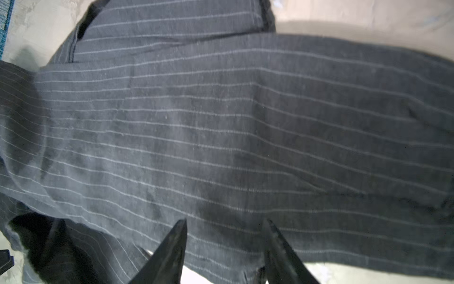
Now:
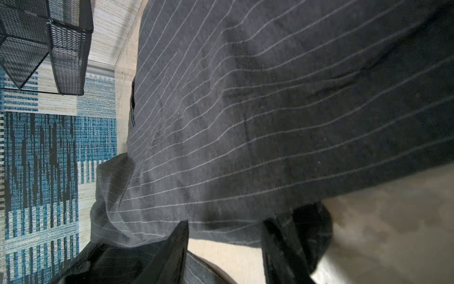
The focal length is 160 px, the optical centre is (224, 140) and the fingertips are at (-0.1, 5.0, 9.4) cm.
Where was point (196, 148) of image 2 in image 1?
[182, 174]
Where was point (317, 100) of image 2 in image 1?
[295, 191]
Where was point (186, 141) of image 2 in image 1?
[169, 157]
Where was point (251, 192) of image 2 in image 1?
[232, 247]
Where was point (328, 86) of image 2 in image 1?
[307, 187]
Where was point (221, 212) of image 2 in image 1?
[197, 249]
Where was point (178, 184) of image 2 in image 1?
[148, 198]
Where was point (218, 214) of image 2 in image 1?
[193, 249]
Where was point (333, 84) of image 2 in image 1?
[310, 188]
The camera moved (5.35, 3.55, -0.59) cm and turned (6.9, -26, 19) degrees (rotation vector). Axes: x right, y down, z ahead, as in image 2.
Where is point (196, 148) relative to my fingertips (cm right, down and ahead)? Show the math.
Match in image 1: (182, 174)
Lens distortion: small
With the camera's turn undone = (182, 174) rotated by (-6.9, 26, -19) degrees = (272, 195)
Disparity in x = 272 - 196 = 76 px
Pixels from centre = 272 - 224 = 48 px
Depth = (focal length · move right - pixels from centre · move ahead) / disparity = (160 · 5.35 - 48 · (-0.59)) / 76 = (856 - (-28.32)) / 76 = 884.32 / 76 = 11.6 cm
Right of the camera = (x - centre x) · depth / focal length = (196 - 224) · 11.6 / 160 = -2.0 cm
Down from the camera = (y - centre y) · depth / focal length = (148 - 140) · 11.6 / 160 = 0.6 cm
Offset = (right, down, depth) - fingertips = (-2.0, 0.6, 11.6) - (-0.1, 5.0, 9.4) = (-1.9, -4.4, 2.2) cm
Would closing now pinch that exact spot? no
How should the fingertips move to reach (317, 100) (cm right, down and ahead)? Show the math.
Match in image 1: (295, 191)
Lens distortion: small
With the camera's turn undone = (295, 191) rotated by (-6.9, 26, -19) degrees = (449, 186)
Disparity in x = 449 - 317 = 132 px
Pixels from centre = 449 - 224 = 225 px
Depth = (focal length · move right - pixels from centre · move ahead) / disparity = (160 · 5.35 - 225 · (-0.59)) / 132 = (856 - (-132.75)) / 132 = 988.75 / 132 = 7.5 cm
Right of the camera ≈ 4.4 cm
Down from the camera ≈ -1.7 cm
Offset = (right, down, depth) - fingertips = (4.4, -1.7, 7.5) - (-0.1, 5.0, 9.4) = (4.5, -6.7, -1.9) cm
Would closing now pinch that exact spot? no
